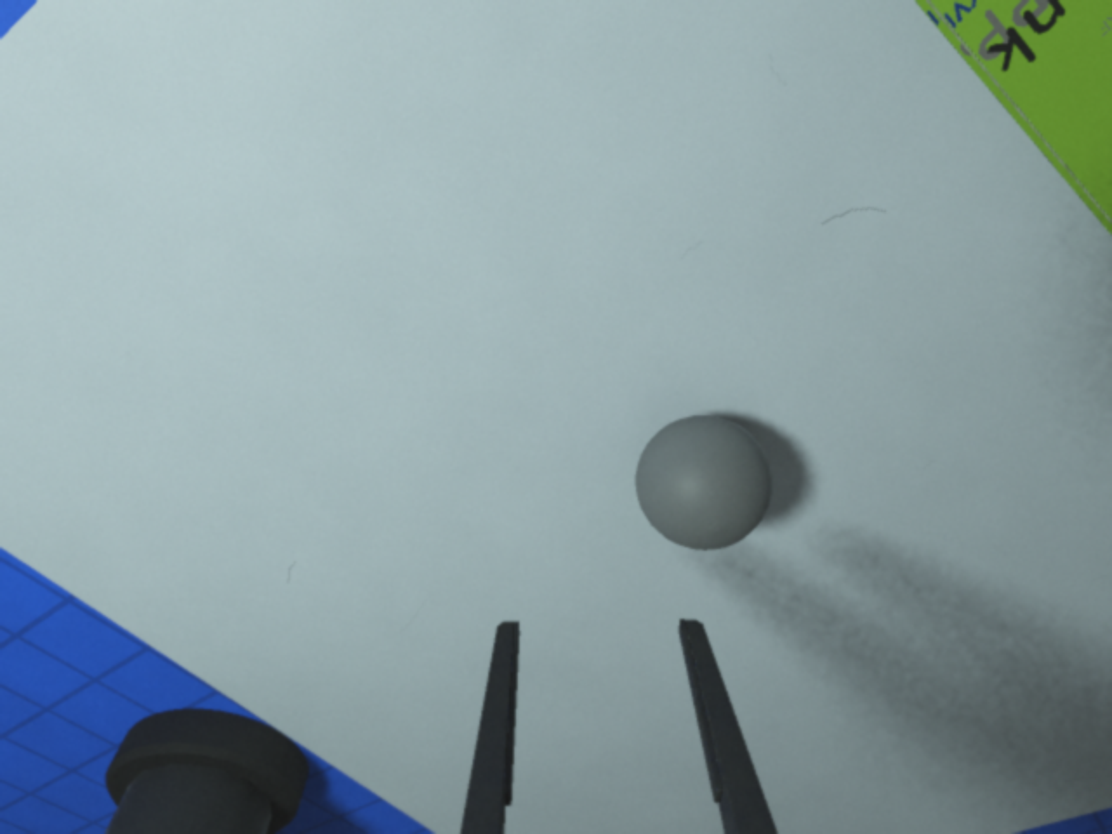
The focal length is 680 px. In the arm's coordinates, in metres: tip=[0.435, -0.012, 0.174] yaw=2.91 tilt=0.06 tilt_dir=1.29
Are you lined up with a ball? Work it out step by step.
Ball: at (704, 482)
Going straight down, the gripper lands at: (584, 414)
Offset right in the picture ≈ 0.034 m
Offset up in the picture ≈ 0.001 m
Picture right, in the arm's axes = (cos(yaw), sin(yaw)) = (cos(2.91), sin(2.91)) = (-0.973, 0.230)
Picture up, in the arm's axes = (-sin(yaw), cos(yaw)) = (-0.230, -0.973)
Move = offset right × picture right + offset up × picture up = 0.034 × (-0.973, 0.230) + 0.001 × (-0.230, -0.973) = (-0.033, 0.007) m
Target = tip + move = (0.435, -0.012) + (-0.033, 0.007) = (0.402, -0.005) m
Length of the move = √((-0.033)² + 0.007²) = 0.034 m
Lined up (within 0.02 m)? 0.034 ≥ 0.02, so no
